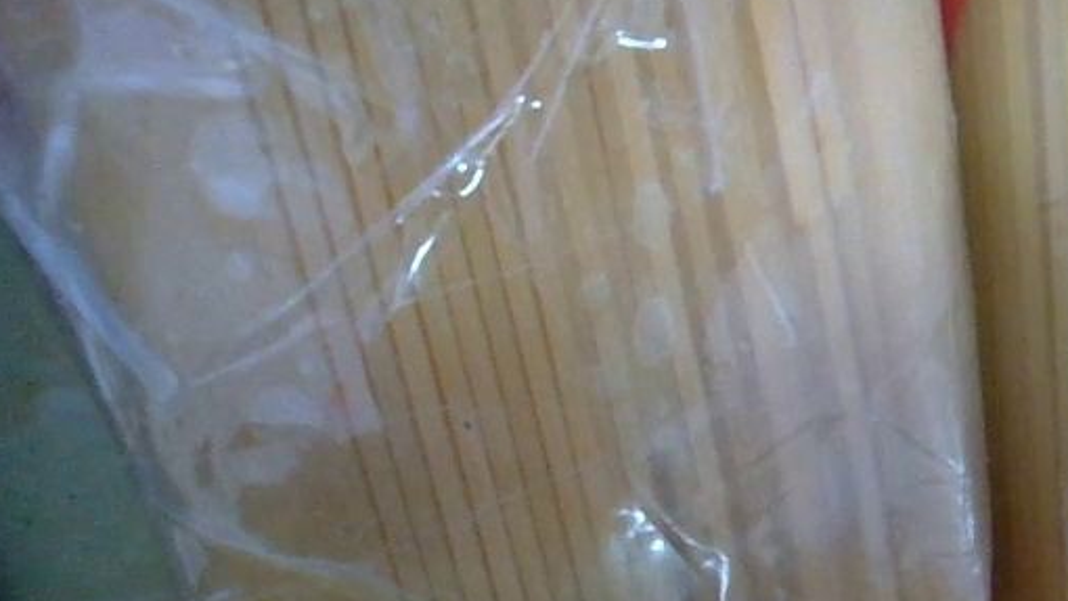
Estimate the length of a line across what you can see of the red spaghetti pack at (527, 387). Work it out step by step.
Actual size ≈ 7.1 cm
Endpoints: (99, 387), (974, 387)
Size in pixels = 974 − 99 = 875 px
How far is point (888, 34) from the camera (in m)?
0.064
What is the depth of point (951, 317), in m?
0.073
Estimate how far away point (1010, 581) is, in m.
0.089
